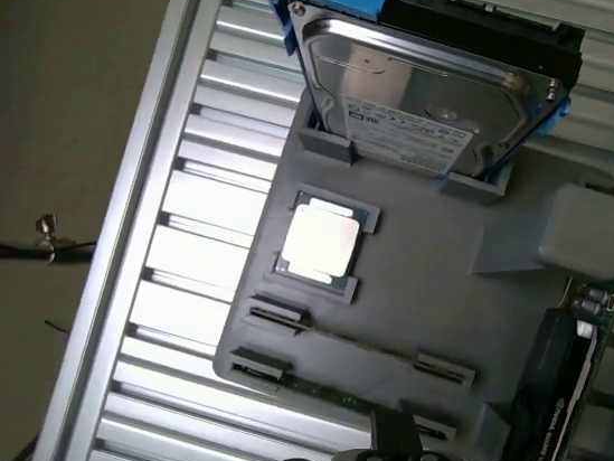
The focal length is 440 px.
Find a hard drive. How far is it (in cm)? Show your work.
Pixel: (436, 84)
Edge pixels: (288, 40), (558, 116)
Size in pixels = √((558 − 288)² + (116 − 40)²) = 280 px
True size ≈ 10.7 cm
Distance from the camera = focal length × true size ÷ size in pixels = 440 × 10.7 ÷ 280 = 16.8 cm
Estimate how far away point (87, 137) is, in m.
1.214
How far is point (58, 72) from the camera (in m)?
1.238
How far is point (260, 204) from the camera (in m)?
0.301
